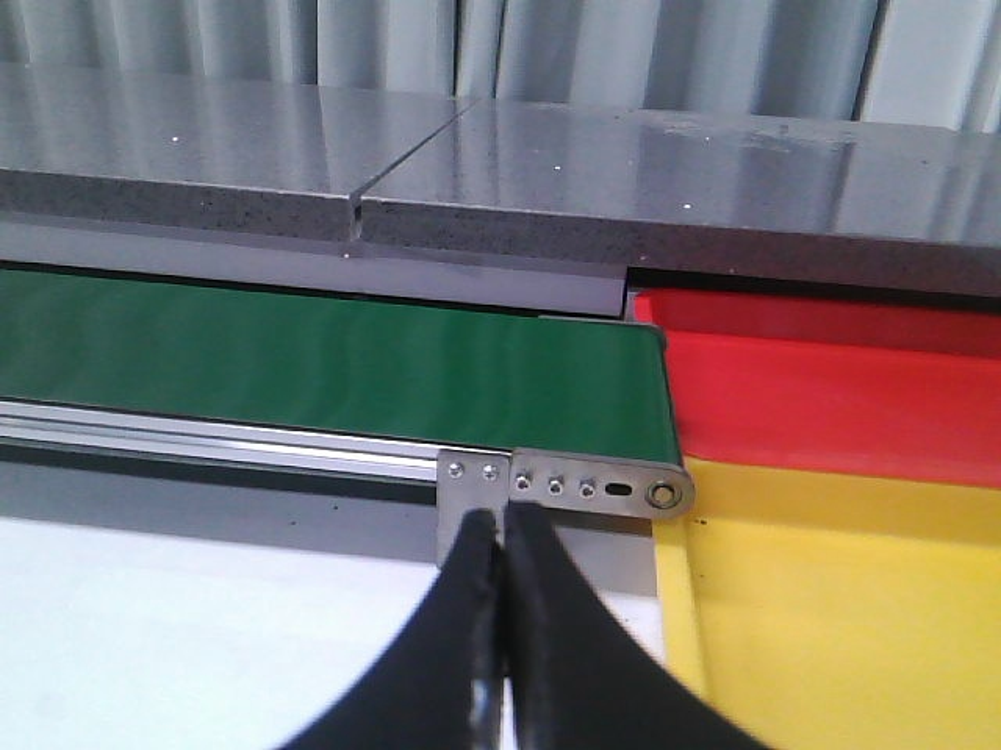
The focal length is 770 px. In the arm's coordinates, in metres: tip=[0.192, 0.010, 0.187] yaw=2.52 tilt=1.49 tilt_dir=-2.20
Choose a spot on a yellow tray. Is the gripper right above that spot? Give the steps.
Yellow tray: pixel (843, 608)
Spot straight below the gripper: below the picture
Offset right in the picture ≈ 0.156 m
Offset up in the picture ≈ 0.182 m
Picture right, in the arm's axes = (cos(yaw), sin(yaw)) = (cos(2.52), sin(2.52)) = (-0.813, 0.582)
Picture up, in the arm's axes = (-sin(yaw), cos(yaw)) = (-0.582, -0.813)
Move = offset right × picture right + offset up × picture up = 0.156 × (-0.813, 0.582) + 0.182 × (-0.582, -0.813) = (-0.233, -0.057) m
Goal = tip + move = (0.192, 0.010) + (-0.233, -0.057) = (-0.041, -0.047) m
Length of the move = √((-0.233)² + (-0.057)²) = 0.240 m
Lined up (within 0.02 m)? 0.240 ≥ 0.02, so no
